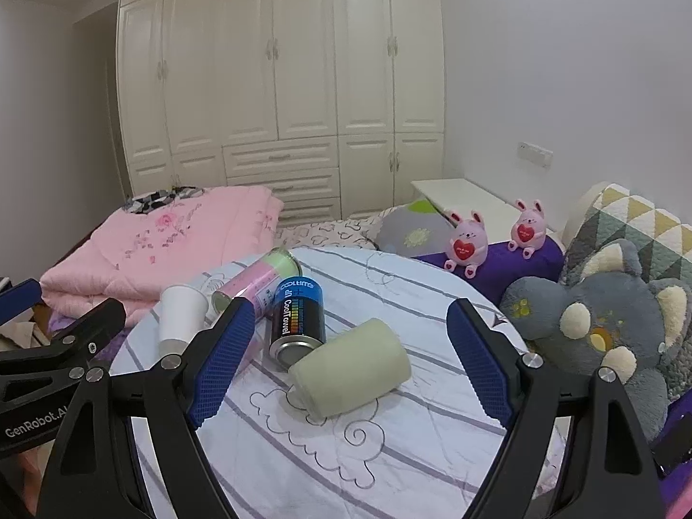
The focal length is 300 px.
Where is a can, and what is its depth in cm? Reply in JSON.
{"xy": [297, 310], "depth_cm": 32.1}
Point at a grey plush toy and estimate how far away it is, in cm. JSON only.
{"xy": [578, 336], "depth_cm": 50.6}
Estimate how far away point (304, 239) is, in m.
1.532
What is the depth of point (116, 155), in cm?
271.4
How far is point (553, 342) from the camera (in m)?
0.575
